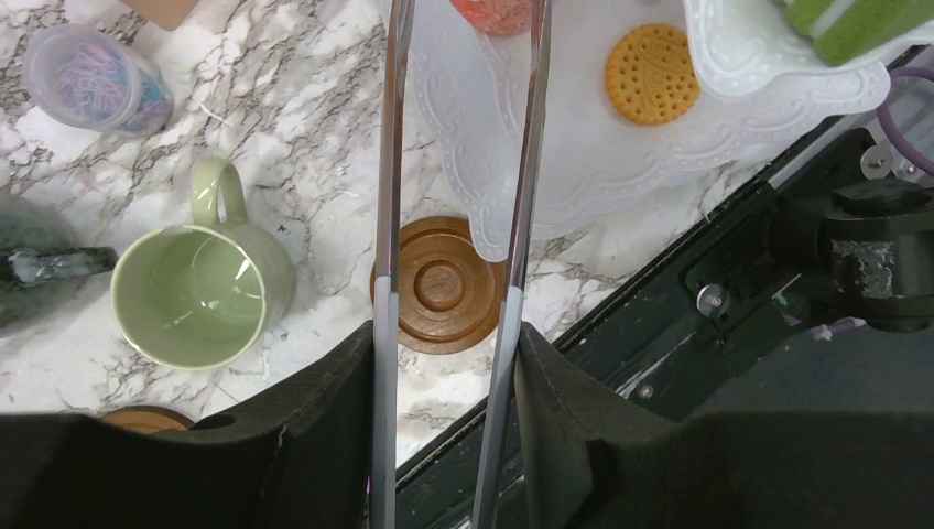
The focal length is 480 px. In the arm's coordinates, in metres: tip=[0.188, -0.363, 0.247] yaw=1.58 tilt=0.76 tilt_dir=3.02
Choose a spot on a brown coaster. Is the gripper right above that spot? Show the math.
Brown coaster: at (448, 281)
Going straight down, the gripper lands at: (422, 258)
Error right in the picture ≈ 0.020 m
Error up in the picture ≈ -0.018 m
Picture right, in the arm's axes = (cos(yaw), sin(yaw)) = (cos(1.58), sin(1.58)) = (-0.009, 1.000)
Picture up, in the arm's axes = (-sin(yaw), cos(yaw)) = (-1.000, -0.009)
Move = error right · picture right + error up · picture up = 0.020 · (-0.009, 1.000) + (-0.018) · (-1.000, -0.009) = (0.018, 0.020) m
New position = tip + move = (0.188, -0.363) + (0.018, 0.020) = (0.206, -0.343) m
Distance to move = √(0.018² + 0.020²) = 0.027 m
Lined up (within 0.02 m)? 0.027 ≥ 0.02, so no
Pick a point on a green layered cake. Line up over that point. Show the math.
Green layered cake: at (847, 27)
Going straight down, the gripper lands at: (422, 258)
Error right in the picture ≈ 0.083 m
Error up in the picture ≈ 0.077 m
Picture right, in the arm's axes = (cos(yaw), sin(yaw)) = (cos(1.58), sin(1.58)) = (-0.009, 1.000)
Picture up, in the arm's axes = (-sin(yaw), cos(yaw)) = (-1.000, -0.009)
Move = error right · picture right + error up · picture up = 0.083 · (-0.009, 1.000) + 0.077 · (-1.000, -0.009) = (-0.078, 0.082) m
New position = tip + move = (0.188, -0.363) + (-0.078, 0.082) = (0.110, -0.281) m
Distance to move = √((-0.078)² + 0.082²) = 0.113 m
Lined up before the move (within 0.02 m)? 0.113 ≥ 0.02, so no
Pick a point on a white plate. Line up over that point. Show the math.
White plate: at (750, 49)
Going straight down, the gripper lands at: (422, 258)
Error right in the picture ≈ 0.069 m
Error up in the picture ≈ 0.075 m
Picture right, in the arm's axes = (cos(yaw), sin(yaw)) = (cos(1.58), sin(1.58)) = (-0.009, 1.000)
Picture up, in the arm's axes = (-sin(yaw), cos(yaw)) = (-1.000, -0.009)
Move = error right · picture right + error up · picture up = 0.069 · (-0.009, 1.000) + 0.075 · (-1.000, -0.009) = (-0.076, 0.068) m
New position = tip + move = (0.188, -0.363) + (-0.076, 0.068) = (0.112, -0.295) m
Distance to move = √((-0.076)² + 0.068²) = 0.102 m
Lined up before the move (within 0.02 m)? 0.102 ≥ 0.02, so no
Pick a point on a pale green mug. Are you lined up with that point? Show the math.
Pale green mug: at (203, 283)
Going straight down, the gripper lands at: (422, 258)
Error right in the picture ≈ -0.159 m
Error up in the picture ≈ -0.016 m
Picture right, in the arm's axes = (cos(yaw), sin(yaw)) = (cos(1.58), sin(1.58)) = (-0.009, 1.000)
Picture up, in the arm's axes = (-sin(yaw), cos(yaw)) = (-1.000, -0.009)
Move = error right · picture right + error up · picture up = -0.159 · (-0.009, 1.000) + (-0.016) · (-1.000, -0.009) = (0.017, -0.159) m
New position = tip + move = (0.188, -0.363) + (0.017, -0.159) = (0.205, -0.522) m
Distance to move = √(0.017² + (-0.159)²) = 0.160 m
Lined up (within 0.02 m)? 0.160 ≥ 0.02, so no
